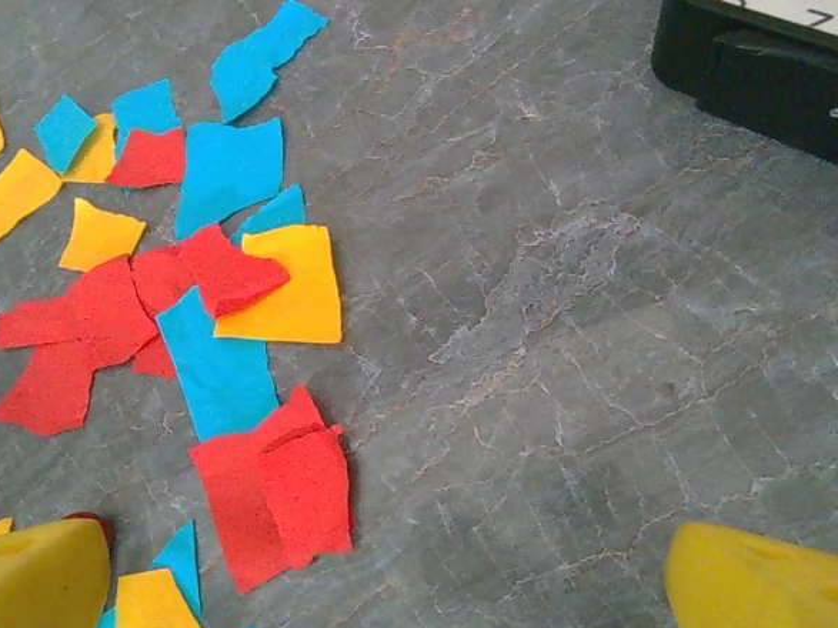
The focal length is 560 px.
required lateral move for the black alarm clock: right
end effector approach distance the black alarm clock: 133 mm
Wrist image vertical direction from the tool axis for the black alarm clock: up
